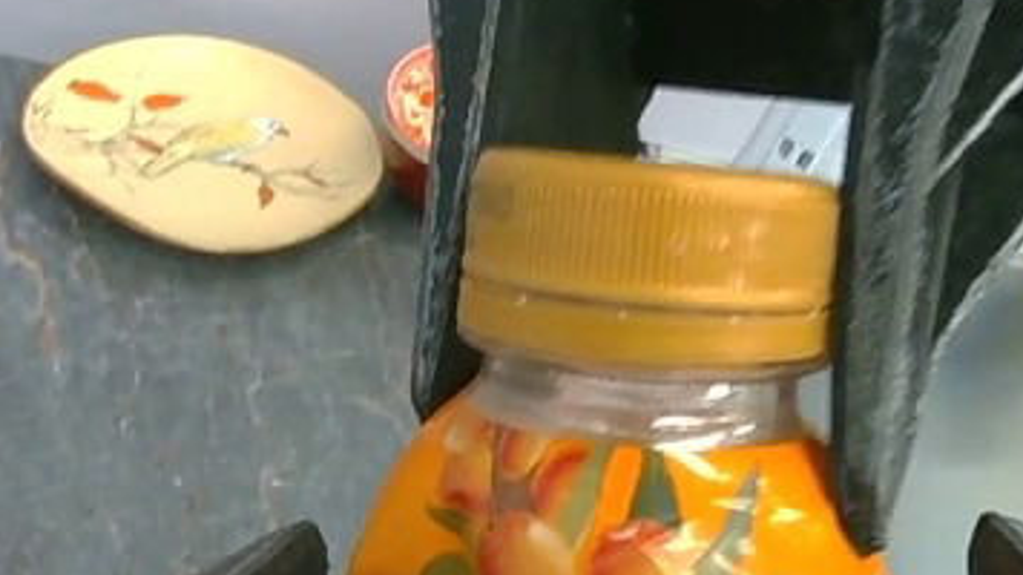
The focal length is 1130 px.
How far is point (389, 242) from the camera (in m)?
0.70
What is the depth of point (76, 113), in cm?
66.2
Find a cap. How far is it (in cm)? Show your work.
Pixel: (647, 265)
Edge pixels: (466, 250), (832, 286)
Size in pixels = √((832 - 466)² + (286 - 250)²) = 368 px
Real size ≈ 3.7 cm
Depth = focal length · real size / size in pixels = 1130 · 3.7 / 368 = 11.4 cm
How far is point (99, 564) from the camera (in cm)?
49.9
